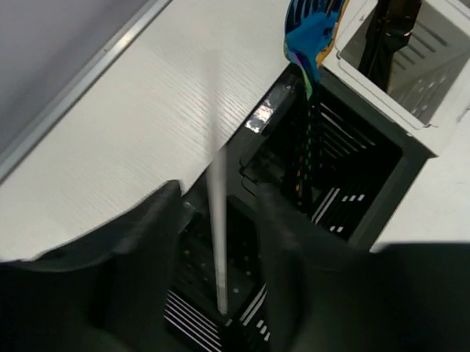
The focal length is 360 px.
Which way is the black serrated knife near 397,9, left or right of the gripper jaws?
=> right
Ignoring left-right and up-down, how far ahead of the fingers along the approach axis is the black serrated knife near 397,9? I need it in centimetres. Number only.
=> 14.0
